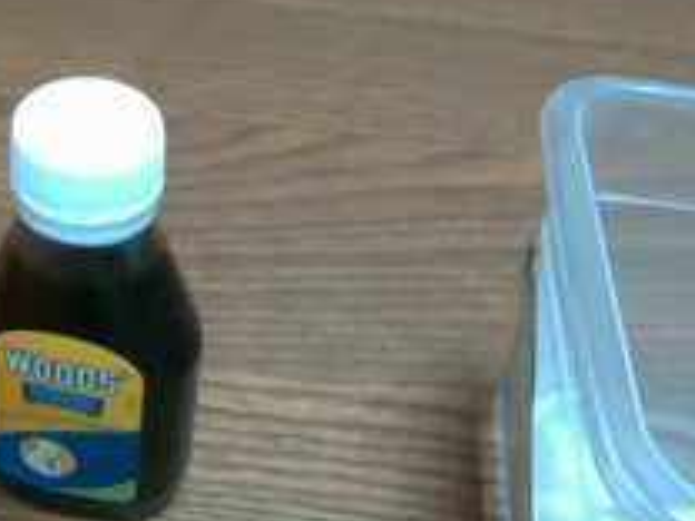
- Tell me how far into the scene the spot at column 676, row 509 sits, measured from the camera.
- Roughly 17.5 cm
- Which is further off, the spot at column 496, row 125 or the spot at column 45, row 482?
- The spot at column 496, row 125
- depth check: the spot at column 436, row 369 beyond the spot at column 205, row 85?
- No
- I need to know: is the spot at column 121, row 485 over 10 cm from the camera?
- Yes
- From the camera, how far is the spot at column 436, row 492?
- Roughly 29.4 cm
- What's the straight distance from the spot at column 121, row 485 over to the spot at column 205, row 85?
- Roughly 19.6 cm
